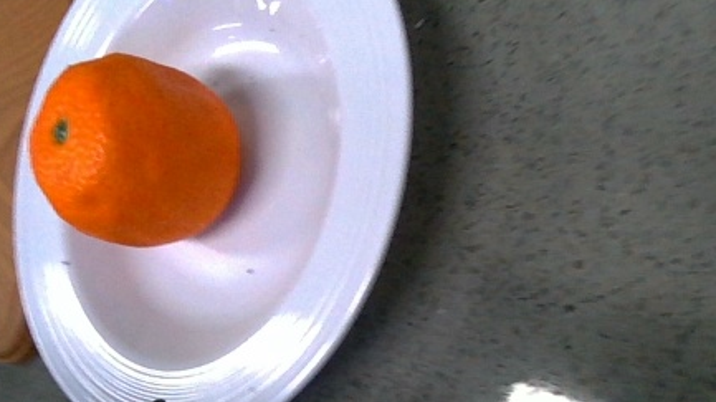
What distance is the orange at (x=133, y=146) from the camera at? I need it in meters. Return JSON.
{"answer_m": 0.223}
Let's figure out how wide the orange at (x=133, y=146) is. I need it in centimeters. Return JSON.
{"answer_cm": 7.3}
